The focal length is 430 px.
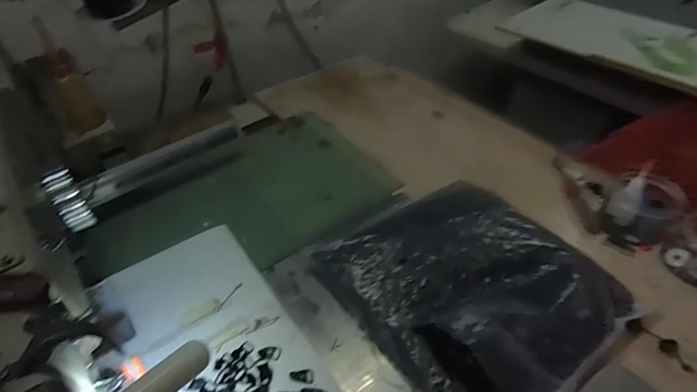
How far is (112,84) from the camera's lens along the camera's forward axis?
0.994 metres

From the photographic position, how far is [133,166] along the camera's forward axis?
625 millimetres

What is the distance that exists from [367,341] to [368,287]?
61 millimetres

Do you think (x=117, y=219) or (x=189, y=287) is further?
(x=117, y=219)

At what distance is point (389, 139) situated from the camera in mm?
784

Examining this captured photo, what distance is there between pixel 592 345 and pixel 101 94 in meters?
1.042

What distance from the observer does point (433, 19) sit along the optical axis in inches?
62.95

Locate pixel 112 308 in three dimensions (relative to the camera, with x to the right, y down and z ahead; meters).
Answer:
(-0.281, 0.133, 0.487)

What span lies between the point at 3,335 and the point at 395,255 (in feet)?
1.279

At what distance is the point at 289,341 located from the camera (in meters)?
0.493

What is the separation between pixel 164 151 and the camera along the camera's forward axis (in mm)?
661

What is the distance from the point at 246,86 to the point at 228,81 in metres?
0.274

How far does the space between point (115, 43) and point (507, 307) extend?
3.208ft

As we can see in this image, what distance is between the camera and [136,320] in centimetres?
50.1

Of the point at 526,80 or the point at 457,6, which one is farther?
the point at 457,6

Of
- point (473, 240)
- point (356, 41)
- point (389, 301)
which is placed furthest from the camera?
point (356, 41)

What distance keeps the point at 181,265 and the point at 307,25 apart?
0.982 m

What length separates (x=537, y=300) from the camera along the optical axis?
0.486 metres

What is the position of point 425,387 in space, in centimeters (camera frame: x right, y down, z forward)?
(7.5, 19.2, 43.3)

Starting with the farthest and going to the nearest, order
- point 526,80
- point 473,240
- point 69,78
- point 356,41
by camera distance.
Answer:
point 356,41 > point 526,80 > point 69,78 > point 473,240

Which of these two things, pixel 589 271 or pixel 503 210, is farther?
pixel 503 210

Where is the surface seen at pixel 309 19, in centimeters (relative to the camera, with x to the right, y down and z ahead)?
(-12.2, -52.2, 132.1)

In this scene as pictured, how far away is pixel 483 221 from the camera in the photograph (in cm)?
55.8
